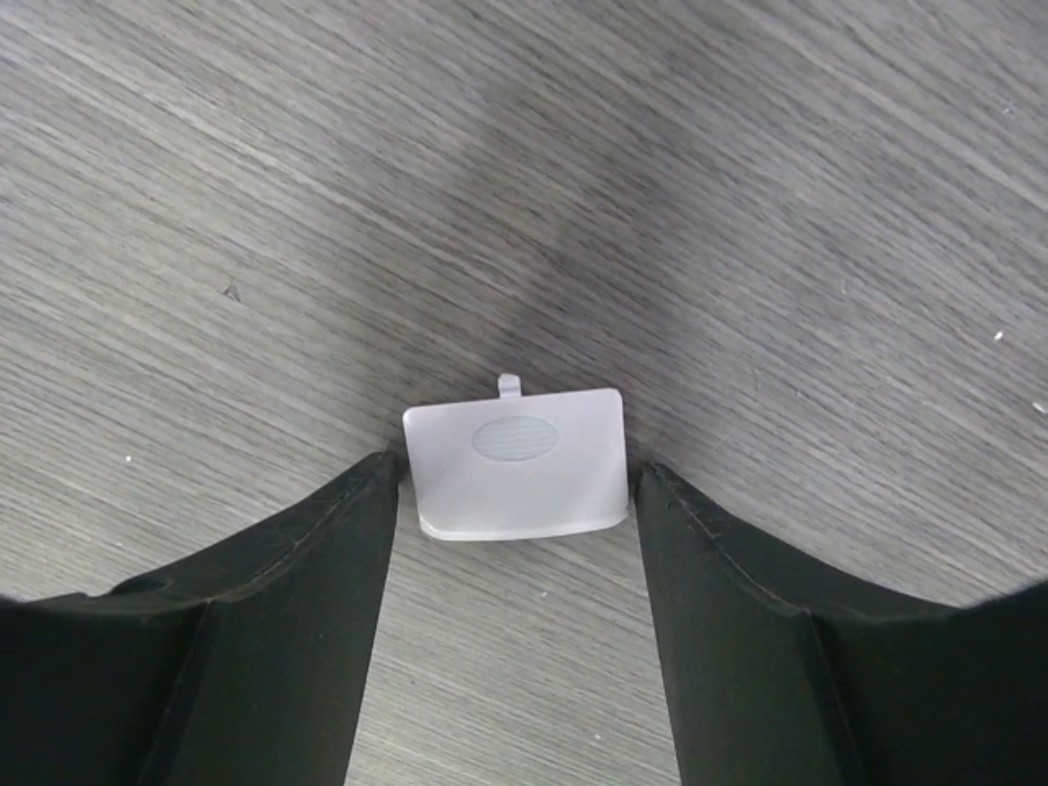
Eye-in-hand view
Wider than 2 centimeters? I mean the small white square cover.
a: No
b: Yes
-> b: Yes
